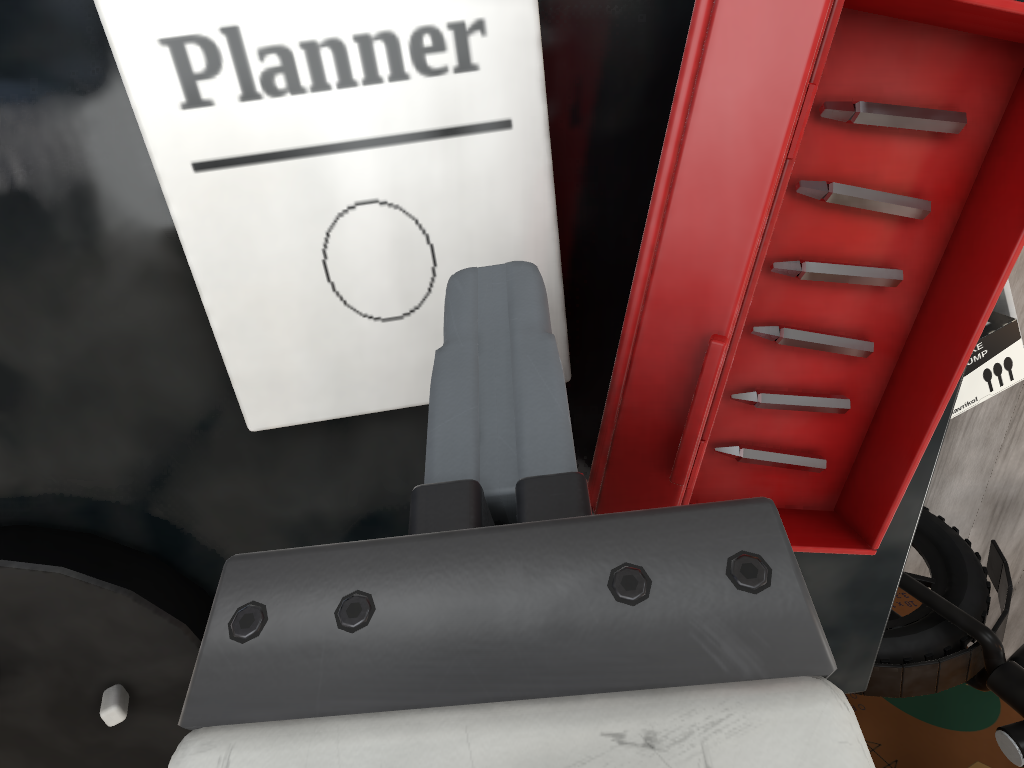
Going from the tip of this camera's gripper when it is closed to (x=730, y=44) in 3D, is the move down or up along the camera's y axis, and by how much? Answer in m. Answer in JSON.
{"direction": "up", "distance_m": 0.033}

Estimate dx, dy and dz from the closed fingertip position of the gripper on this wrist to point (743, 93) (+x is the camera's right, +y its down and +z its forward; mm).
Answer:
(40, -26, -36)

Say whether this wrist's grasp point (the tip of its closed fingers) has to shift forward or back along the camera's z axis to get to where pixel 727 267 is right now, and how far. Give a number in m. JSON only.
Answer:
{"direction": "back", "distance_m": 0.027}

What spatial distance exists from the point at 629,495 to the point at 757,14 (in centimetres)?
8.8

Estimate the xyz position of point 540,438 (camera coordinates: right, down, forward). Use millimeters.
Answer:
(4, 9, 91)

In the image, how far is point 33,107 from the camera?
17.1cm

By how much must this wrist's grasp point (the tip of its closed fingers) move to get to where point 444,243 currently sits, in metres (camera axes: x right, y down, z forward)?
(-0.017, -0.022, 0.046)

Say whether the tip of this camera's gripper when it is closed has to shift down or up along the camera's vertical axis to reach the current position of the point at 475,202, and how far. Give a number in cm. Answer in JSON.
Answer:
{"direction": "up", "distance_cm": 3.3}

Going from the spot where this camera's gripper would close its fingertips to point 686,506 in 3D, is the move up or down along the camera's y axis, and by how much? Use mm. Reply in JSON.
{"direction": "down", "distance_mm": 35}

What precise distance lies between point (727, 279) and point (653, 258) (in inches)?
0.54

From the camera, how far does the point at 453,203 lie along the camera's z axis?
0.559 feet

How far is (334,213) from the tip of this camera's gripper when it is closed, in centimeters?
6.9

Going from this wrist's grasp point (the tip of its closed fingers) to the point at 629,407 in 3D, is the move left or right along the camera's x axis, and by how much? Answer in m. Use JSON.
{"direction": "right", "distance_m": 0.027}

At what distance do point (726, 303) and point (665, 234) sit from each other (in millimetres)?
16

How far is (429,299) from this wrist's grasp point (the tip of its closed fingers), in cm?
5.7

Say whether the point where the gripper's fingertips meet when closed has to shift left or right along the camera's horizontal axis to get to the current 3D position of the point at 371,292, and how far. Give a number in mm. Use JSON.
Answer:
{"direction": "left", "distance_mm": 40}

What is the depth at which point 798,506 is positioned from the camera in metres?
0.259

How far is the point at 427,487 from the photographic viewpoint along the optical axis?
0.279 feet

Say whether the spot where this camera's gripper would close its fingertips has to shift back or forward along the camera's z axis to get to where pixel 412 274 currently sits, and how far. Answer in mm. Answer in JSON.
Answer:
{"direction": "forward", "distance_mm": 49}

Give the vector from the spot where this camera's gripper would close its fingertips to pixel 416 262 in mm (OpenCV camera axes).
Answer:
(-26, -17, 47)
